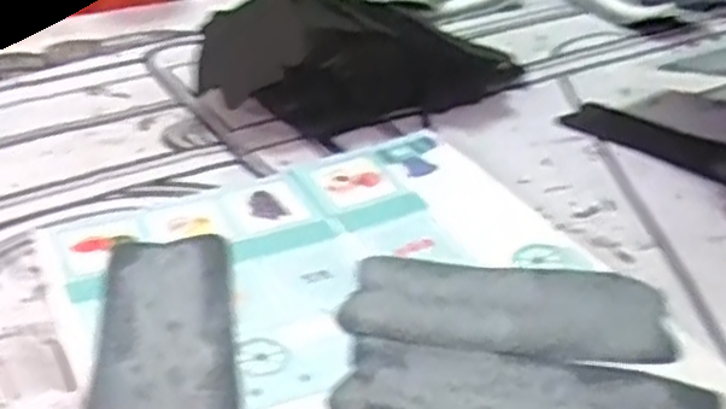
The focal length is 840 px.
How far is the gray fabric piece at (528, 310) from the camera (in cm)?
63.2
